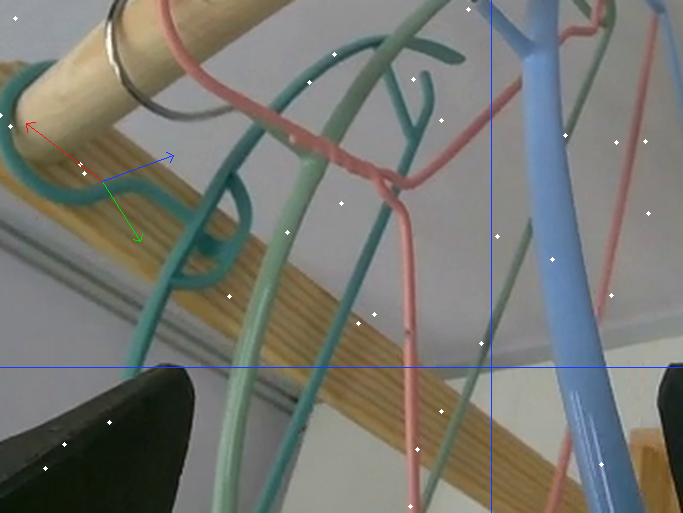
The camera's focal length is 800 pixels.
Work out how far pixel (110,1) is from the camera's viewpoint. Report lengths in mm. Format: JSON {"result_mm": 629}
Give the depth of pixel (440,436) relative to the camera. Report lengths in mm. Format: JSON {"result_mm": 448}
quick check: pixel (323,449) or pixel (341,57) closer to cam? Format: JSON {"result": "pixel (341,57)"}
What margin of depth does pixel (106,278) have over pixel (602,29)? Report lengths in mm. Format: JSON {"result_mm": 483}
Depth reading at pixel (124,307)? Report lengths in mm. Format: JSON {"result_mm": 1027}
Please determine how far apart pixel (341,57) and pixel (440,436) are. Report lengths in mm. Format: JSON {"result_mm": 219}
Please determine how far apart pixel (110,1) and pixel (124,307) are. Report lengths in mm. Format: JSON {"result_mm": 482}
